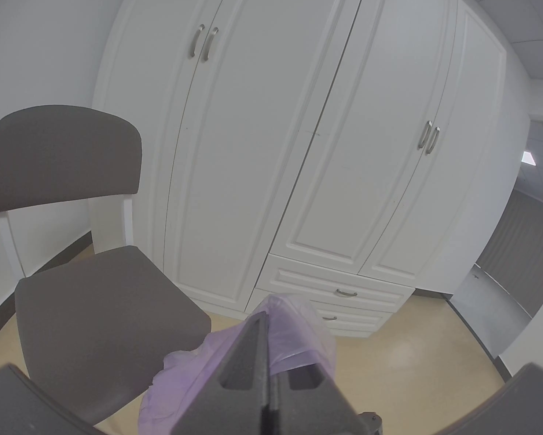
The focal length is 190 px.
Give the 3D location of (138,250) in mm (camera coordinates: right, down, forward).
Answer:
(-389, 98, 481)

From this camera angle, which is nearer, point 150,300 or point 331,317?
point 150,300

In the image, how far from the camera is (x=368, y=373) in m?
0.753

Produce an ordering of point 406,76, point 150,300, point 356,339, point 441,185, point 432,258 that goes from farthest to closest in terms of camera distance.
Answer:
point 356,339
point 432,258
point 441,185
point 406,76
point 150,300

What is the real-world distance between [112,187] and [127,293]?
263 millimetres

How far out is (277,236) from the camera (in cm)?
67.5

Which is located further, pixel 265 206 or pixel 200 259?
pixel 200 259

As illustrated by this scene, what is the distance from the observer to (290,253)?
704mm

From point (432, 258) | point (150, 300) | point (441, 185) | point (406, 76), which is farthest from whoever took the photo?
point (432, 258)

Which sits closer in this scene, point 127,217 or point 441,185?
point 127,217

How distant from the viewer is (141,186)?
589 mm

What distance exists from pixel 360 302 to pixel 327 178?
63.4 cm

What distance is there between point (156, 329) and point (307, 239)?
539mm

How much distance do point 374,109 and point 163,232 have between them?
33.44 inches

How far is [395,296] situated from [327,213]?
0.627m

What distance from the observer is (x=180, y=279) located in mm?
760

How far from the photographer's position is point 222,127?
20.74 inches

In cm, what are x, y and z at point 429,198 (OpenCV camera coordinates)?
(63.1, -7.5, 62.2)

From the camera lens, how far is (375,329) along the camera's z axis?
0.932m

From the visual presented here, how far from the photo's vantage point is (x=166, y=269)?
73.8 cm

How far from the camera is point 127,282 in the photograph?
1.221 feet

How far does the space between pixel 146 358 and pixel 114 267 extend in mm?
259

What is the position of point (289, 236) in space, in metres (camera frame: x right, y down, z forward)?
(0.066, 0.067, 0.675)
